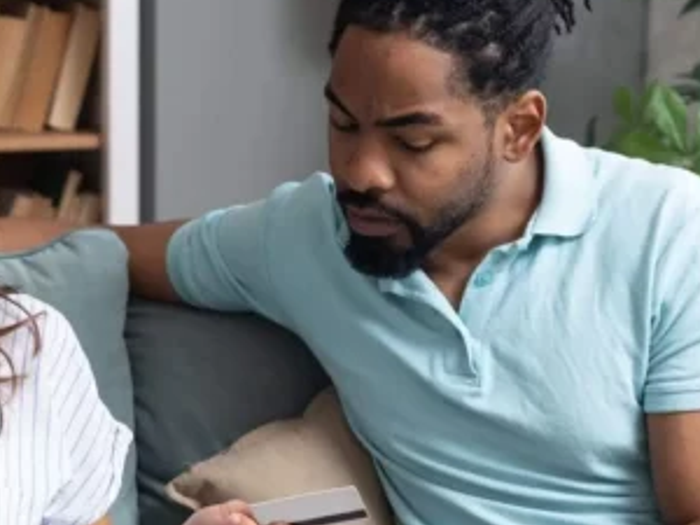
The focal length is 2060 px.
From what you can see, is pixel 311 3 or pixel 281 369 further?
pixel 311 3

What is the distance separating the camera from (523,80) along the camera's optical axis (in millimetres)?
1878

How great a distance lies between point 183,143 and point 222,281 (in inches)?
71.2

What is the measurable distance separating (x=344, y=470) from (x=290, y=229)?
0.23 m

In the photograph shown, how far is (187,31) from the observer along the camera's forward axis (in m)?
3.77

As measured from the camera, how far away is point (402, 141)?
1812 mm

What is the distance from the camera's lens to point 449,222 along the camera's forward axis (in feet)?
6.02

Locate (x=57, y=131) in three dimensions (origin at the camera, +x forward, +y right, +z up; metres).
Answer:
(3.73, -0.53, 0.24)

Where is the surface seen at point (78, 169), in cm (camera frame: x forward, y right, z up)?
(382, -51, 17)

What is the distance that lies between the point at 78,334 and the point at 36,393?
0.21m

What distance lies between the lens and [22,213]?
3726 mm

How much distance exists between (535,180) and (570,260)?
9 centimetres

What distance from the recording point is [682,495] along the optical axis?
5.80 feet

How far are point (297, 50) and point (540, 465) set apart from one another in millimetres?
2139

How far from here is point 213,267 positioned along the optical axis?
6.63 feet

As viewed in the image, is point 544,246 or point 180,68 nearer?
point 544,246

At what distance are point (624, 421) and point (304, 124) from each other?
2.16m

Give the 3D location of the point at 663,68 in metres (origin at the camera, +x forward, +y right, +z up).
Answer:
(4.23, 0.63, 0.39)

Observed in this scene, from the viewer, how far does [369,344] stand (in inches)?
74.1

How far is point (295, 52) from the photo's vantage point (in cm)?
387
